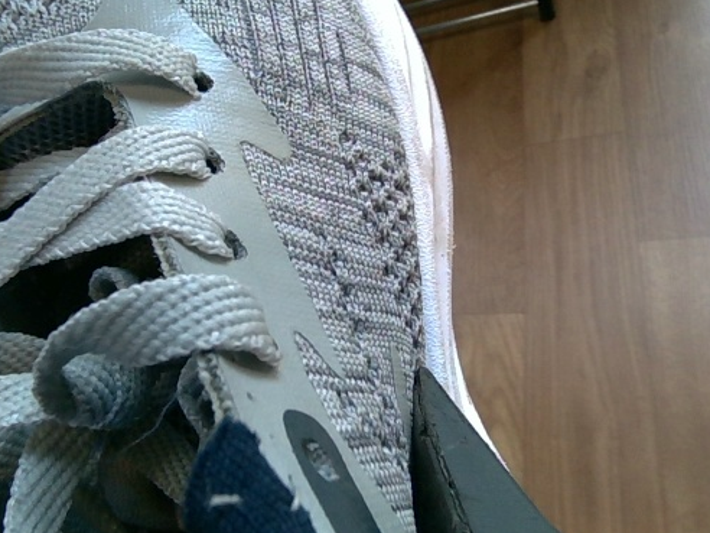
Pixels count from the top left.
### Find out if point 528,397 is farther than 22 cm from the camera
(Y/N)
Y.

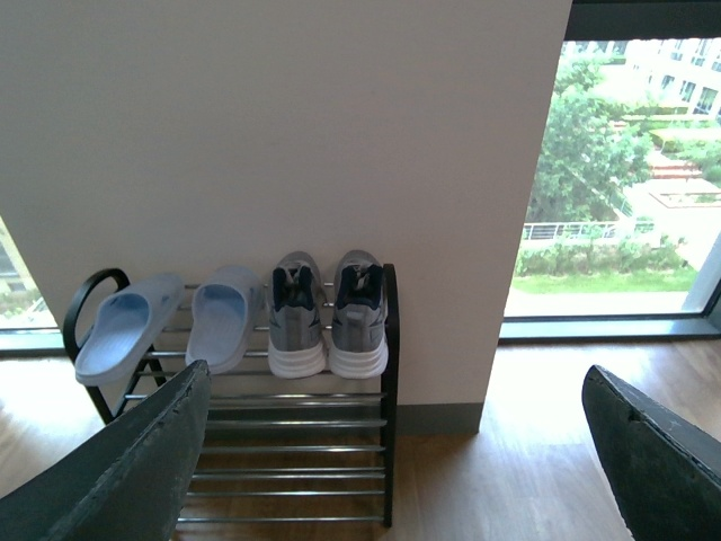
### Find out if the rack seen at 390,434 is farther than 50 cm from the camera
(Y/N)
Y.

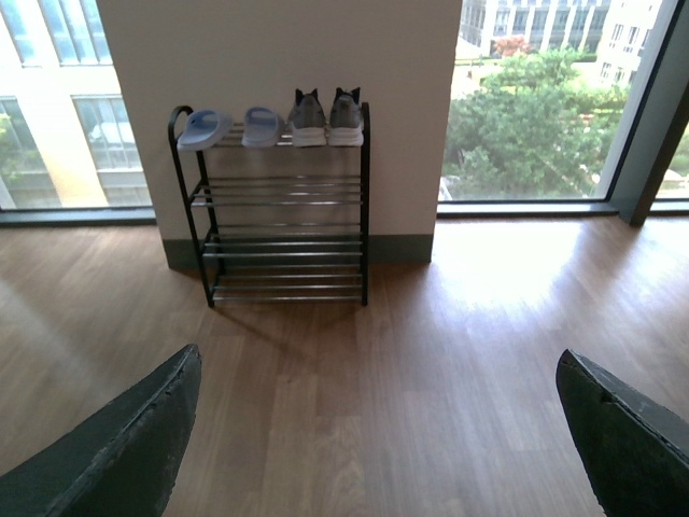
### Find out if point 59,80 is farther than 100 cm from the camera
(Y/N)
Y.

